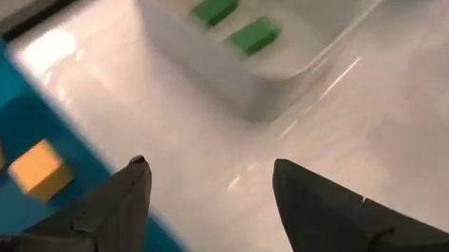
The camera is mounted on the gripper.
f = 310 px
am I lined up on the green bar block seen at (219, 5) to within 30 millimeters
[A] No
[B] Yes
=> A
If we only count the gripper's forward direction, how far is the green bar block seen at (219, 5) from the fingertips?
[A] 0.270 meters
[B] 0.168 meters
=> A
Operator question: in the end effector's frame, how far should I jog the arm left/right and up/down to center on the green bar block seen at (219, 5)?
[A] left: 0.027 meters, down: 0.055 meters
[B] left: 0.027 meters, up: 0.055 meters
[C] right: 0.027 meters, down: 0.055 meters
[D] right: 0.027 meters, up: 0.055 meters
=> D
